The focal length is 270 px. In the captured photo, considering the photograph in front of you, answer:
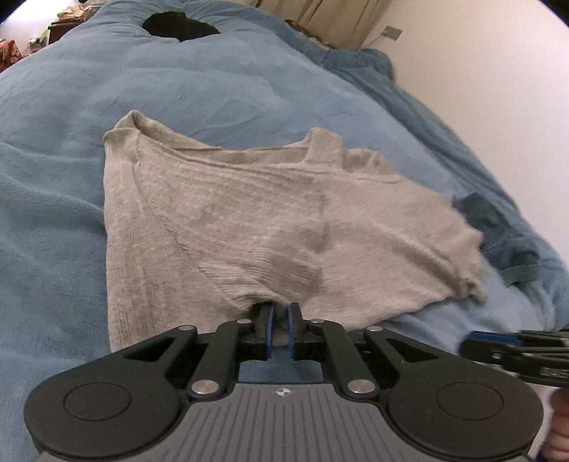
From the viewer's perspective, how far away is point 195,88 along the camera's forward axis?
1.034 feet

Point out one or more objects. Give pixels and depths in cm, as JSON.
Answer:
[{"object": "blue blanket", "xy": [177, 88], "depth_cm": 30.4}]

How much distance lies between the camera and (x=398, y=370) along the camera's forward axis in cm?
6.4

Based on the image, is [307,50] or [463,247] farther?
[307,50]

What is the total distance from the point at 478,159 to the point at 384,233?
882mm

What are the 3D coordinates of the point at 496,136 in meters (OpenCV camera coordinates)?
(0.869, -0.451, 0.741)

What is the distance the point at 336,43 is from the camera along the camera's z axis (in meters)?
1.307

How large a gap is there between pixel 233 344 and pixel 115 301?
9.2 cm

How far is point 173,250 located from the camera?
0.525 ft

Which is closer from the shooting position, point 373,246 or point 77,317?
point 77,317

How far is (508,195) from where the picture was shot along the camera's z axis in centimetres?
66.8

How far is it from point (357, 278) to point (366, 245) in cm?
3.7

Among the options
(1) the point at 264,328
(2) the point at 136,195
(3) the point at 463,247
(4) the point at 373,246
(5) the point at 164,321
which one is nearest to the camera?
(1) the point at 264,328

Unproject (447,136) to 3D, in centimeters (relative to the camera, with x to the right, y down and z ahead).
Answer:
(63.2, -42.6, 81.3)

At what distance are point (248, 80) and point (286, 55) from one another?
0.257 m

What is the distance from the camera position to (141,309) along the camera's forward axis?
133 mm

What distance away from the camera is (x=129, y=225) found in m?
0.156

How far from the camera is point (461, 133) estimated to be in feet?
2.888
